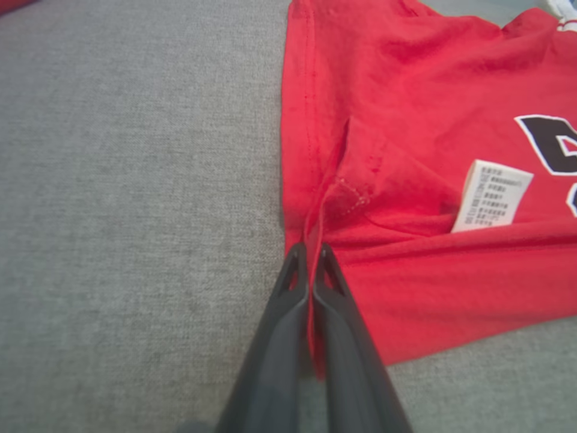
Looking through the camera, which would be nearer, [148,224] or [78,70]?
[148,224]

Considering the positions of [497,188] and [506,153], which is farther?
[506,153]

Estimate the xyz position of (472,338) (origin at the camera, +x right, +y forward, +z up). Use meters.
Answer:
(0.068, 0.101, -0.046)

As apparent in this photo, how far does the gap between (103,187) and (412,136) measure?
137 millimetres

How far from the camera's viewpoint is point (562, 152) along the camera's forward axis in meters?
0.146

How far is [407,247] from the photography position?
0.357ft

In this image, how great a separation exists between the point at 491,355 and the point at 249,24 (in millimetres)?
219

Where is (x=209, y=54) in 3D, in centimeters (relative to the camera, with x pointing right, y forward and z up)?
(-4.3, 16.8, 8.9)

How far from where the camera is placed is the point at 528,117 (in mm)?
158

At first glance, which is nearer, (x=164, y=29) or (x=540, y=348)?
(x=540, y=348)

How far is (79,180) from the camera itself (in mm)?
119

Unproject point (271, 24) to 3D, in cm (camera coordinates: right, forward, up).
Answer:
(-1.1, 19.3, 12.2)

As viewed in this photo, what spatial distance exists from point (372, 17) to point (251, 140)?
0.123m

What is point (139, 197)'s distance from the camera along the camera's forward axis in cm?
11.7

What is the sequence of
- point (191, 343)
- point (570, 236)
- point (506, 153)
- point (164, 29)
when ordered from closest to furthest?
point (191, 343), point (570, 236), point (506, 153), point (164, 29)

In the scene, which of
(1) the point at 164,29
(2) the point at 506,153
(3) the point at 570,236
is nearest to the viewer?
(3) the point at 570,236

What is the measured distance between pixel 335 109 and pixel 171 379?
5.30 inches

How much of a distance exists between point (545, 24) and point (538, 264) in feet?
0.636

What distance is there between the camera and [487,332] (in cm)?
10.2

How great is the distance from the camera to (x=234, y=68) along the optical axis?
0.162 m

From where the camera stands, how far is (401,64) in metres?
0.169

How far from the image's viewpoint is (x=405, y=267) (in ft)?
0.357

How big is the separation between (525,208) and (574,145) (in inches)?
2.62
